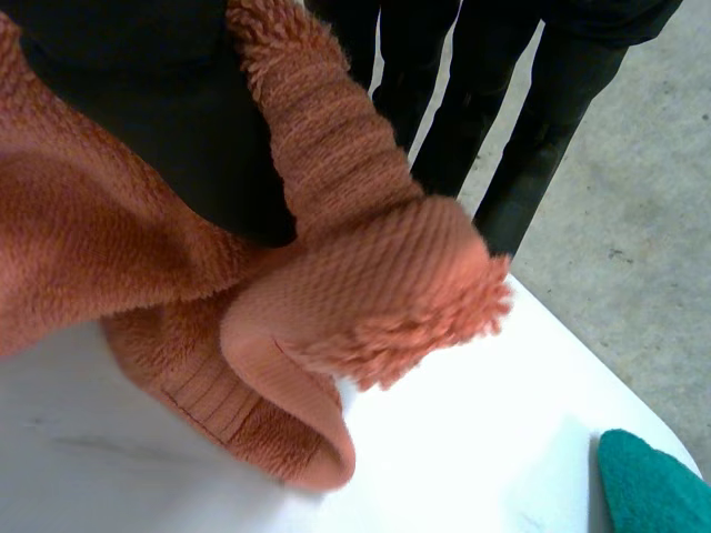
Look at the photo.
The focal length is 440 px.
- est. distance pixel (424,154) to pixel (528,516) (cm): 21.0
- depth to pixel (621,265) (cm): 52.1
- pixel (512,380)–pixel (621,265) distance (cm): 28.0
